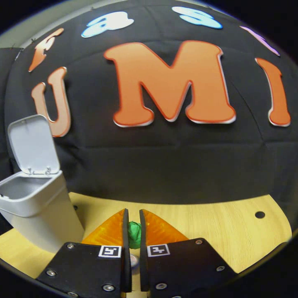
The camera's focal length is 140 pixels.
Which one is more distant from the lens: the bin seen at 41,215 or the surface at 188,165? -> The surface at 188,165 is further away.
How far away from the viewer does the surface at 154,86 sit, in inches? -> I'd estimate 13.9 in.
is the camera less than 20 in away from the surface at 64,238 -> yes
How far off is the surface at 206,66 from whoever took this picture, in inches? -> 11.7 in from the camera.
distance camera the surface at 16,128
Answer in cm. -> 26.7 cm, roughly.
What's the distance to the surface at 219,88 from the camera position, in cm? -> It's roughly 31.6 cm from the lens.
